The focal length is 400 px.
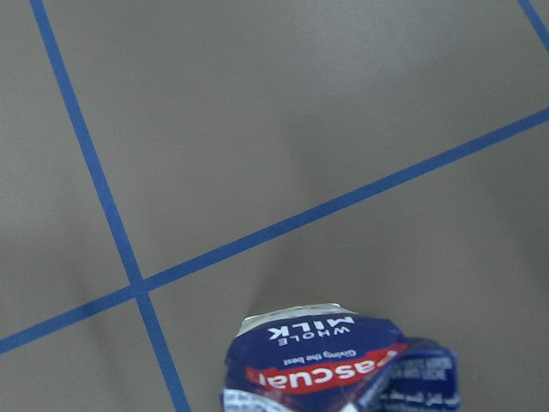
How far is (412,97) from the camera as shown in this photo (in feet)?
1.105

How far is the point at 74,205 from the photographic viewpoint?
0.315 meters

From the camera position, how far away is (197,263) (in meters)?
0.308

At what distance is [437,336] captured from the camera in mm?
301

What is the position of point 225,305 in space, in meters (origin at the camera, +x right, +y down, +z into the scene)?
(-0.038, 0.073, 0.303)

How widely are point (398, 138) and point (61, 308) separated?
0.971ft

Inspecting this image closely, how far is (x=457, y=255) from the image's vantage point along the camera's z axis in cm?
31.3

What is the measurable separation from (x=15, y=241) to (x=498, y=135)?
0.398 metres

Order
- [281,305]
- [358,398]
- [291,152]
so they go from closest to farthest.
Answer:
[358,398] < [281,305] < [291,152]

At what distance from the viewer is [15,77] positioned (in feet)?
1.095

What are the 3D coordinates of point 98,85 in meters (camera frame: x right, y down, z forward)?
(-0.148, -0.103, 0.334)

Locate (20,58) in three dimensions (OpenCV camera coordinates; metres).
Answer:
(-0.216, -0.127, 0.337)

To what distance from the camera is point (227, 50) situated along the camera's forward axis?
342mm

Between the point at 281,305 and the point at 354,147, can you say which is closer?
the point at 281,305

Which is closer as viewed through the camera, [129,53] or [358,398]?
[358,398]

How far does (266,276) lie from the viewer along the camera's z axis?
0.307 meters

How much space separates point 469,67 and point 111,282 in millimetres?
345

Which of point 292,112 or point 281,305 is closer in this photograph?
point 281,305

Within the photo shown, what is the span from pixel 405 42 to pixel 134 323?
0.321 metres

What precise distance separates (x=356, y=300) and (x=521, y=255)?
13.6 cm

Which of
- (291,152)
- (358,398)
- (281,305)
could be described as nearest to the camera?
(358,398)

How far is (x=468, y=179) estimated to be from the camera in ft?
1.064

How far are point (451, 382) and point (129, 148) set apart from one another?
0.957ft
